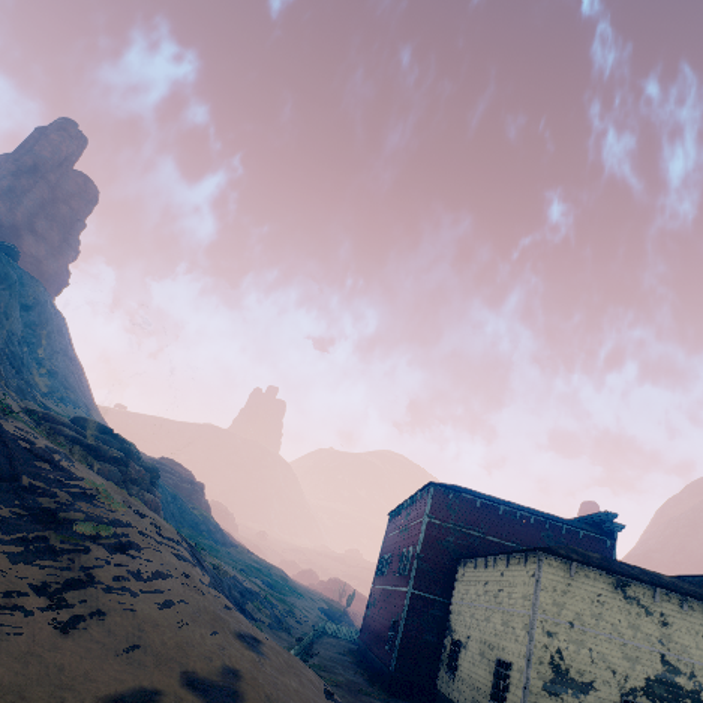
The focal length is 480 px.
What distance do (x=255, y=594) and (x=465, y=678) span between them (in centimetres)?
2436

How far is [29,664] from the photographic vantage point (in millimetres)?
10759

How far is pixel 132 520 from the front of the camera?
1988cm

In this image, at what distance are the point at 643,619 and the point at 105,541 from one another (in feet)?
62.9

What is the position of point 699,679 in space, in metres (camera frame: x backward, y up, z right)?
(-15.38, -11.38, 12.06)

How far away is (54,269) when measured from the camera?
83696 millimetres

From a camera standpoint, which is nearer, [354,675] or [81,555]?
[81,555]

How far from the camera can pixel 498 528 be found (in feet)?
92.4

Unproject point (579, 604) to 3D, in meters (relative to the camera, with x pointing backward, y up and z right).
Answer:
(-16.13, -8.99, 8.11)

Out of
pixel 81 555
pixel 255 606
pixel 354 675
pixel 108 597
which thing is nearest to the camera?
pixel 108 597

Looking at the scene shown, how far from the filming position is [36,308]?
218 ft

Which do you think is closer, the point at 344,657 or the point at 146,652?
the point at 146,652

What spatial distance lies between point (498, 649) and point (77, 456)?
2116 centimetres

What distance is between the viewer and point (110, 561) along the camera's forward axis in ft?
53.4

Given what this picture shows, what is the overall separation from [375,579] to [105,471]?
23.1m

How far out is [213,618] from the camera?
16008 millimetres

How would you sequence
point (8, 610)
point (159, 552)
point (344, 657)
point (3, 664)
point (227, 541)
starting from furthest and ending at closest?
point (227, 541)
point (344, 657)
point (159, 552)
point (8, 610)
point (3, 664)

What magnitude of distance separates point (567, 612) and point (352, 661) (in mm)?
20813

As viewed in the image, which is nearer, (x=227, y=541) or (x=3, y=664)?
(x=3, y=664)

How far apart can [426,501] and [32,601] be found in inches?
820

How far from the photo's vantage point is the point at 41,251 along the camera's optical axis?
81963mm

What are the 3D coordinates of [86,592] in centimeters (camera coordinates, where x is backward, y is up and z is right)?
(-1425, -698, -754)

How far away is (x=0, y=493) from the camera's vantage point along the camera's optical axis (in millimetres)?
16940
